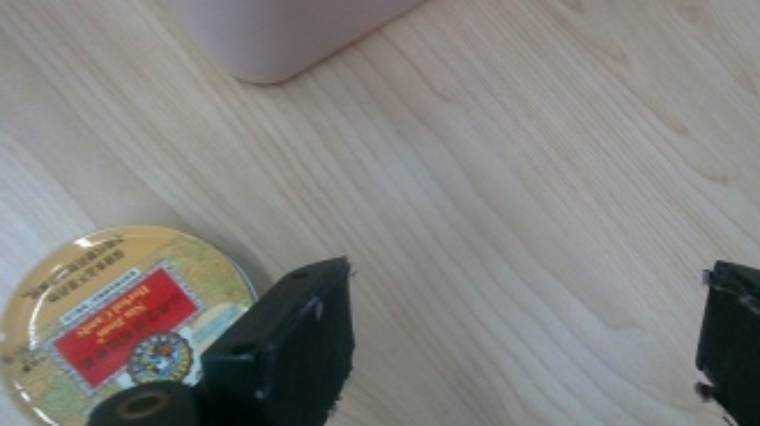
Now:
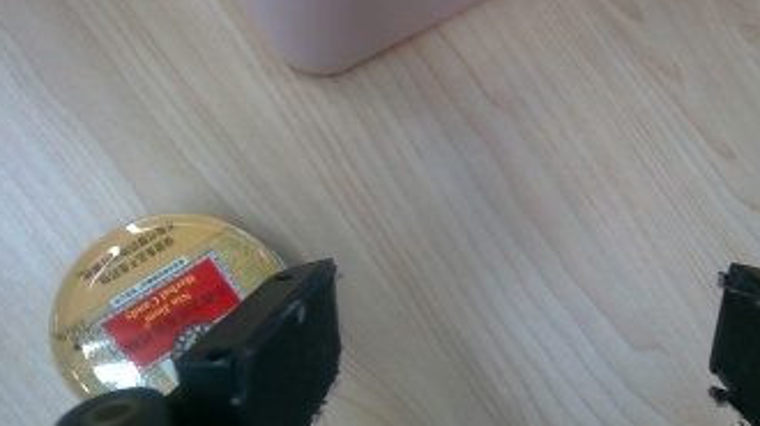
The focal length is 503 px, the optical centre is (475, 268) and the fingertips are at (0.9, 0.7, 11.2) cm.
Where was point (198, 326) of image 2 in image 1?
[155, 337]
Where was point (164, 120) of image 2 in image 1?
[111, 140]
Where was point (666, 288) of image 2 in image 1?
[636, 266]
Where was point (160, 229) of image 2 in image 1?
[108, 242]
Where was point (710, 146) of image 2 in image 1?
[664, 124]
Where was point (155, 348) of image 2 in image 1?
[110, 364]
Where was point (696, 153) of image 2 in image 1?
[650, 131]
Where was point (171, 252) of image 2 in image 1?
[122, 264]
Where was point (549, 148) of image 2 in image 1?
[503, 138]
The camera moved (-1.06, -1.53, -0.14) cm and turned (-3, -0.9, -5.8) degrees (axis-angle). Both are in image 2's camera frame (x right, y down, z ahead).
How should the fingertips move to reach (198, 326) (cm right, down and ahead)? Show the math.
Match in image 1: (155, 337)
Lens distortion: small
With the camera's turn undone = (155, 337) rotated by (3, 0.9, 5.8) degrees = (163, 278)
Disparity in y = 278 − 326 = -48 px
Pixels from centre = 278 − 268 = 10 px
Depth = (focal length × move down − pixels from centre × move ahead) / disparity = (503 × (-1.53) − 10 × (-0.14)) / (-48) = (-769.59 − (-1.4)) / (-48) = -768.19 / (-48) = 16.0 cm
Right of the camera = (x − centre x) × depth / focal length = (198 − 475) × 16.0 / 503 = -8.8 cm
Down from the camera = (y − centre y) × depth / focal length = (326 − 268) × 16.0 / 503 = 1.8 cm
Offset = (right, down, depth) − fingertips = (-8.8, 1.8, 16.0) − (0.9, 0.7, 11.2) = (-9.7, 1.1, 4.8) cm
Between the fingers? no
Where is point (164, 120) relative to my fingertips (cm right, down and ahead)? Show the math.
Match in image 1: (111, 140)
Lens distortion: small
With the camera's turn undone = (111, 140) rotated by (3, 0.9, 5.8) degrees = (133, 77)
Disparity in y = 77 − 120 = -43 px
Pixels from centre = 77 − 268 = -191 px
Depth = (focal length × move down − pixels from centre × move ahead) / disparity = (503 × (-1.53) − (-191) × (-0.14)) / (-43) = (-769.59 − 26.74) / (-43) = -796.33 / (-43) = 18.5 cm
Right of the camera ≈ -11.6 cm
Down from the camera ≈ -5.5 cm
Offset = (right, down, depth) − fingertips = (-11.6, -5.5, 18.5) − (0.9, 0.7, 11.2) = (-12.5, -6.2, 7.3) cm
Between the fingers? no
